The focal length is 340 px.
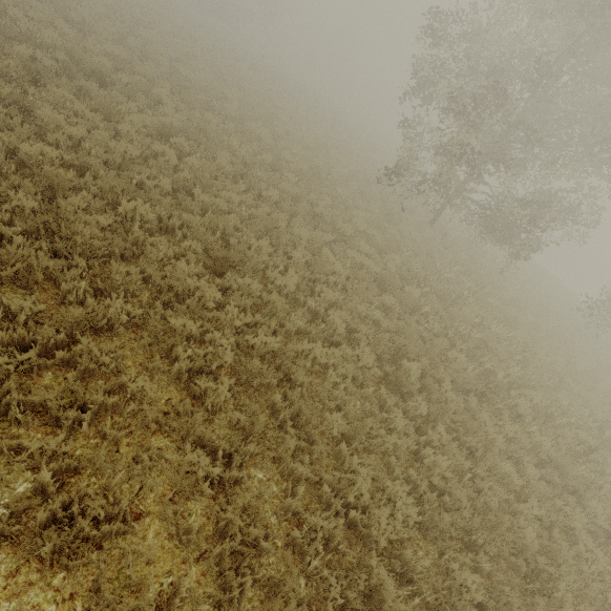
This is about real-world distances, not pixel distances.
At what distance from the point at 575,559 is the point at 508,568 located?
159cm

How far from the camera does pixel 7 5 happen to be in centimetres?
1088

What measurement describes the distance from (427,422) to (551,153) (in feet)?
55.4

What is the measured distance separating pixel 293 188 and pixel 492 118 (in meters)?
9.71

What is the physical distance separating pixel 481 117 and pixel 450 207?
4.50m

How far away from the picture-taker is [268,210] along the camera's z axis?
393 inches

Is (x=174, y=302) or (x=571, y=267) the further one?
(x=571, y=267)

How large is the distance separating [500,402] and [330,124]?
2680 cm

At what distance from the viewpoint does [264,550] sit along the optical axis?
3.82 meters

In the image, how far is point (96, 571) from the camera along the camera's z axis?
3.12 metres

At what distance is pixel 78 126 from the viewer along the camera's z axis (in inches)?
298

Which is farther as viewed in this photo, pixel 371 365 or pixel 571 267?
pixel 571 267

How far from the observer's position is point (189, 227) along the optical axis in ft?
22.7

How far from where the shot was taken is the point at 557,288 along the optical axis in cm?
2744

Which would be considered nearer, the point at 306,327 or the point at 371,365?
the point at 371,365

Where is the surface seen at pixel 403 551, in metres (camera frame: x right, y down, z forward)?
(1.31, 3.29, 4.45)

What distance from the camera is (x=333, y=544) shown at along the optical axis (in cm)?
408

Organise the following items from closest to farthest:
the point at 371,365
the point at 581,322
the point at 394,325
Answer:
1. the point at 371,365
2. the point at 394,325
3. the point at 581,322

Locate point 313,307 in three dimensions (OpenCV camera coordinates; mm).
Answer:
(181, 33, 7651)

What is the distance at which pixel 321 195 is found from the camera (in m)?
13.3

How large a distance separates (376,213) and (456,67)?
28.8ft

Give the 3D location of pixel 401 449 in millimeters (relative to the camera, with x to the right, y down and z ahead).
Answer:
(1645, 2469, 5717)

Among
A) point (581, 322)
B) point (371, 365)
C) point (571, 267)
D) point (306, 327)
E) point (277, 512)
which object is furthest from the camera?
point (571, 267)
